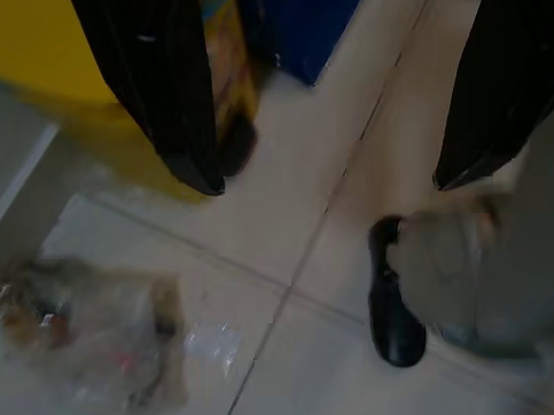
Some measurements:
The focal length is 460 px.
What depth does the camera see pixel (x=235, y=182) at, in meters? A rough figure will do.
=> Around 0.66 m.
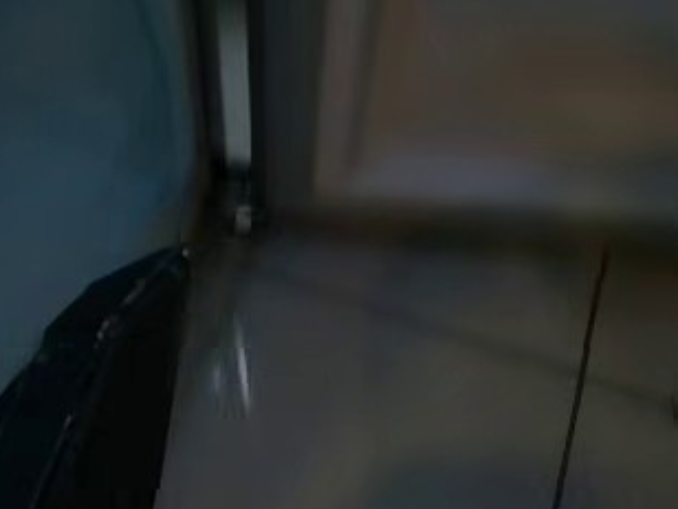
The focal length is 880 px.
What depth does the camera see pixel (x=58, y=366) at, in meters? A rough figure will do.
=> Around 0.08 m.
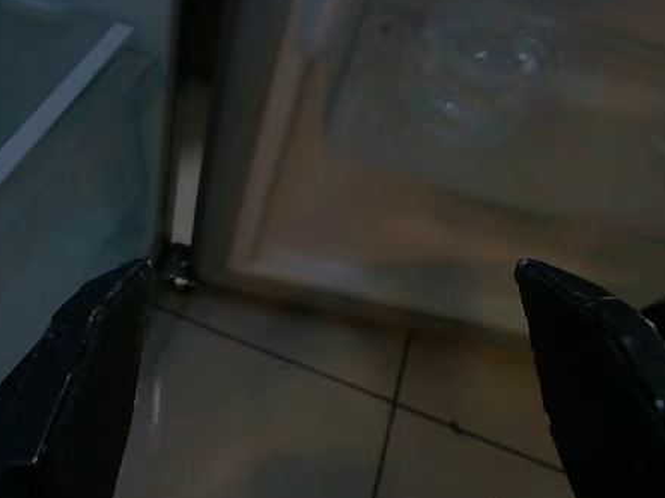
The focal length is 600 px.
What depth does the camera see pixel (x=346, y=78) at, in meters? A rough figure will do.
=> Around 0.28 m.
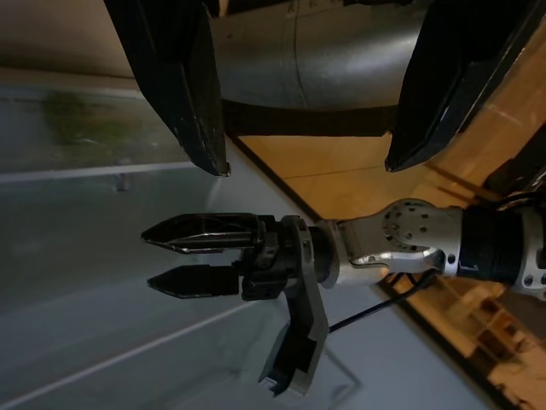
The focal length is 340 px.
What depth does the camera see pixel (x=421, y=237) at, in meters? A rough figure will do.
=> Around 0.28 m.
